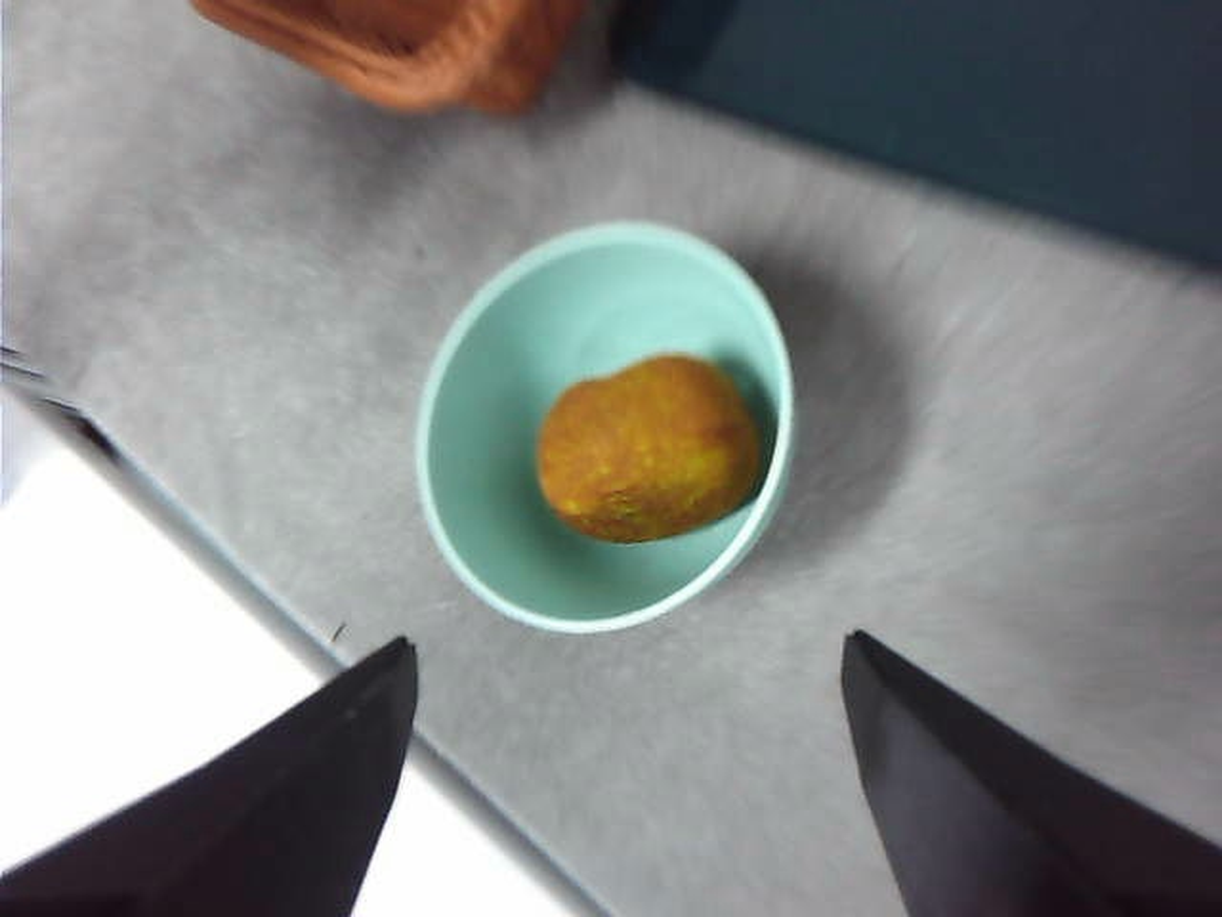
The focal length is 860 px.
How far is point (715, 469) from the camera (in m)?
0.246
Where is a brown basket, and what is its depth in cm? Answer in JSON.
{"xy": [430, 65], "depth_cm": 29.6}
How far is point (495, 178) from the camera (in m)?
0.354
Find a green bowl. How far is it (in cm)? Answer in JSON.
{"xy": [604, 297], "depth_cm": 27.9}
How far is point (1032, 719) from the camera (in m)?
0.235
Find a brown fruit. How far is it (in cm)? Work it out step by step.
Position in the image: (646, 447)
Opposite edges: (543, 487), (749, 417)
Apparent size = sqrt((749 - 543)**2 + (487 - 417)**2) = 218 px
Physical size ~ 6.6 cm
Depth = focal length * physical size / apparent size = 860 * 6.6 / 218 = 26.0 cm
